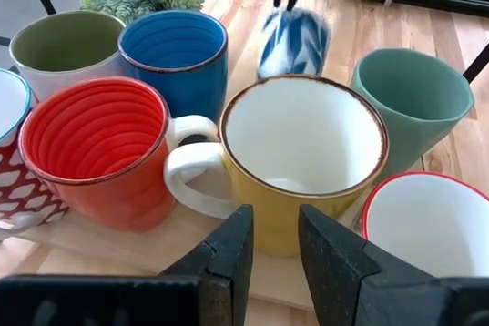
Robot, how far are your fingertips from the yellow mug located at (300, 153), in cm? 11.2 cm.
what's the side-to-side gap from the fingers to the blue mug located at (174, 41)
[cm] Left 8.2 cm.
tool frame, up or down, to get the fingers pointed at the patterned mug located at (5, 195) Down.
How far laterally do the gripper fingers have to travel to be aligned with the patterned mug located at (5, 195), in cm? Left 17.4 cm.
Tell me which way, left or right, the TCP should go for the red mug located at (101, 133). Left.
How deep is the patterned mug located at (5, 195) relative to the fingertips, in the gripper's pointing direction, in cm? 7.8 cm.
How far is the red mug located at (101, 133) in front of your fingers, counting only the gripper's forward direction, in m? 0.118 m.
